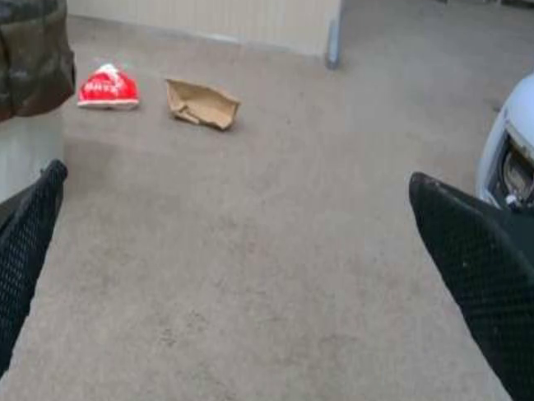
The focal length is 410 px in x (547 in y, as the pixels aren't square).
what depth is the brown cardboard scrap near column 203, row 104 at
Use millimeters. About 1034 mm from the camera.
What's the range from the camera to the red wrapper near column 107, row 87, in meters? It's 1.067 m away.
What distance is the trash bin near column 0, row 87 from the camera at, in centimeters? I'd estimate 62.8 cm.
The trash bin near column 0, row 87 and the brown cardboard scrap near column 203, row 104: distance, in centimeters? It comes to 51.5 cm.
